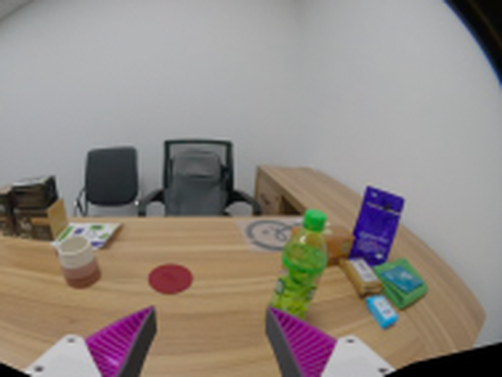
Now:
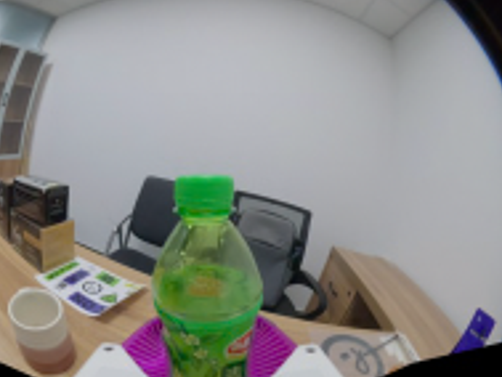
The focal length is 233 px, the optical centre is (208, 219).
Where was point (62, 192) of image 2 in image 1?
[53, 180]
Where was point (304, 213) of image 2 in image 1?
[225, 144]
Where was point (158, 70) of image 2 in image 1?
[75, 58]
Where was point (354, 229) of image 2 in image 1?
[276, 148]
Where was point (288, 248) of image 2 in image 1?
[218, 174]
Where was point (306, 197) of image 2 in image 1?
[227, 131]
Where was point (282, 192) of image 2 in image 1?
[205, 131]
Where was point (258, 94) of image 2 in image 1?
[168, 55]
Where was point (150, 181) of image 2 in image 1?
[92, 154]
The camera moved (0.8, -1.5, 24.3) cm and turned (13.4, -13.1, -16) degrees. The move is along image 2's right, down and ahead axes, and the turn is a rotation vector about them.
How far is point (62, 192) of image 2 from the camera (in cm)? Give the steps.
Same point in image 1: (53, 180)
Lens distortion: too large to triangulate
Estimated depth: about 36.7 cm
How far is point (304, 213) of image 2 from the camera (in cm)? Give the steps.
Same point in image 1: (225, 144)
Lens distortion: too large to triangulate
Estimated depth: about 109.2 cm
